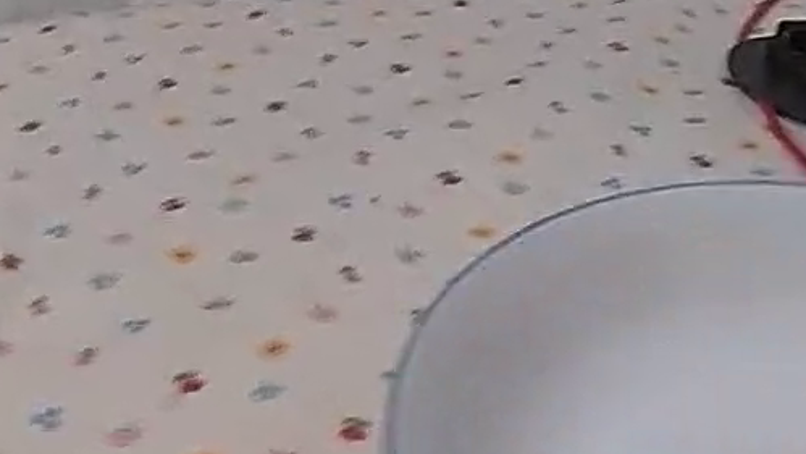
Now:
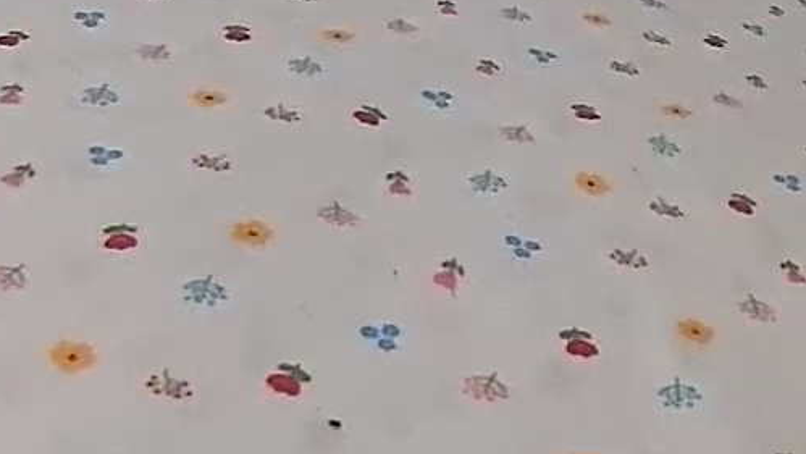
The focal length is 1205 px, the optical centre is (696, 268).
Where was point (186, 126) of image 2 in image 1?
out of view
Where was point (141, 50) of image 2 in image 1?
out of view
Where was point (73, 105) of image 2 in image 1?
out of view
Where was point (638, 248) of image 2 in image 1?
out of view
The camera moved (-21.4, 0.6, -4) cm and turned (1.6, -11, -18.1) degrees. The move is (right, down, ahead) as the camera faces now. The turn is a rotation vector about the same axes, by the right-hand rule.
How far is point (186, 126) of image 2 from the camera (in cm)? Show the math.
Match in image 1: out of view, so can't triangulate
Depth ≈ 23.7 cm
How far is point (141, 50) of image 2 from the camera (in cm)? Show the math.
Match in image 1: out of view, so can't triangulate
Depth ≈ 25.4 cm
